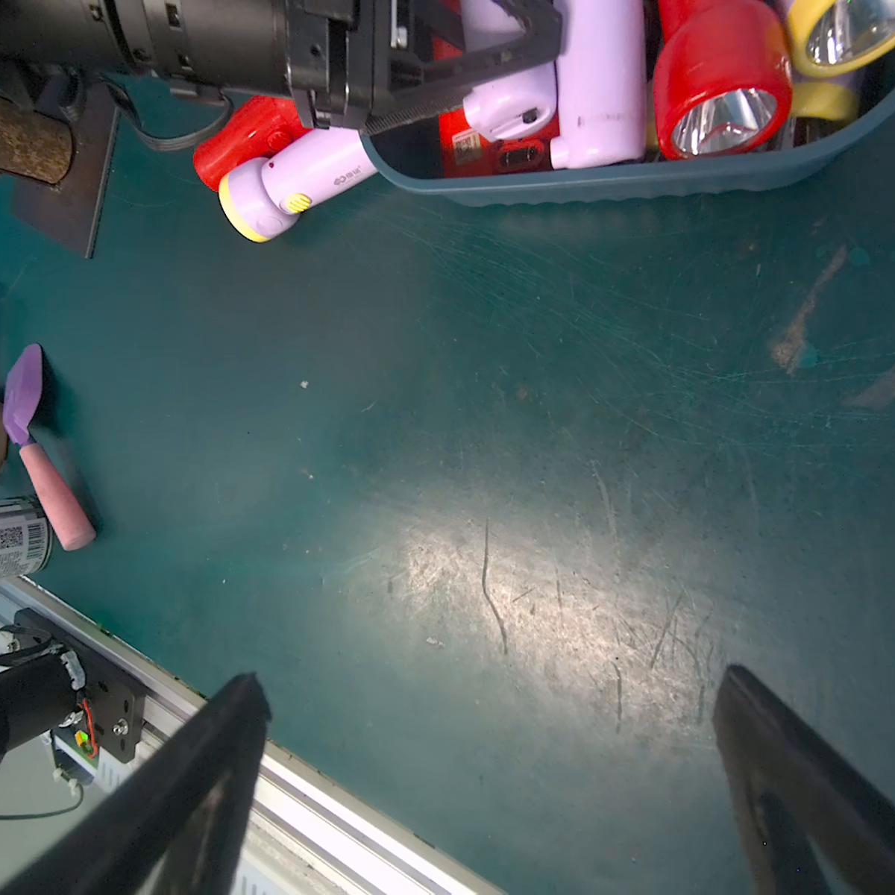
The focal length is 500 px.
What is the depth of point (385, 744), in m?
0.346
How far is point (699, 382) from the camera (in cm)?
25.8
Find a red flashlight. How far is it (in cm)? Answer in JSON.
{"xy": [725, 69], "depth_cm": 16.7}
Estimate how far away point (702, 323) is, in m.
0.257
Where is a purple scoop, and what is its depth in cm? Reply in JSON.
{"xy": [24, 380], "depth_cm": 49.8}
